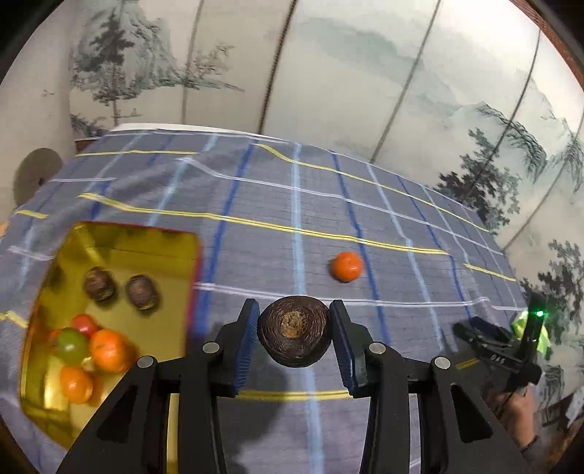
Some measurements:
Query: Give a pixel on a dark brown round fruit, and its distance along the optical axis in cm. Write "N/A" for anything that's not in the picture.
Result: column 295, row 335, 11 cm
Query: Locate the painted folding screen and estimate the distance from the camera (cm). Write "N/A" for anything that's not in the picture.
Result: column 329, row 73, 63 cm
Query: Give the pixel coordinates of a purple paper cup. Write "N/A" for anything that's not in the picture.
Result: N/A
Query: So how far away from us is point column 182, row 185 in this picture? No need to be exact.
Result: Looks like 32 cm.
